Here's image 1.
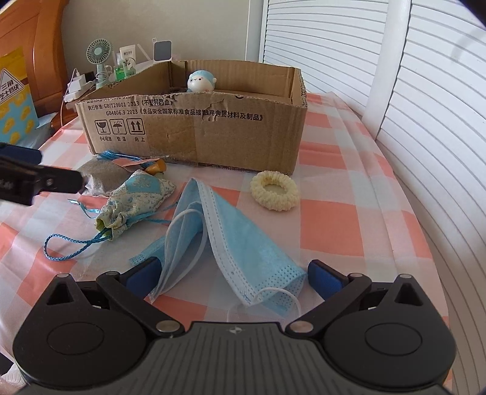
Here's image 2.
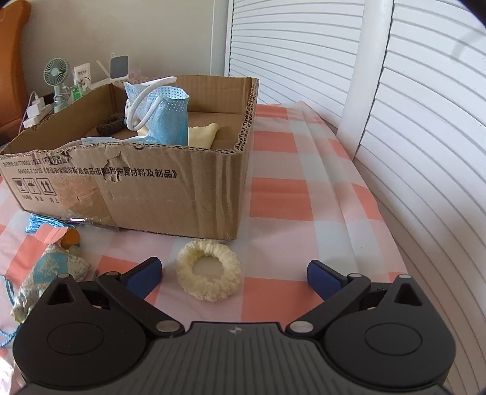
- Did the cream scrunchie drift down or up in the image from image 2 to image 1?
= up
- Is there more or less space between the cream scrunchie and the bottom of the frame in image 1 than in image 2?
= more
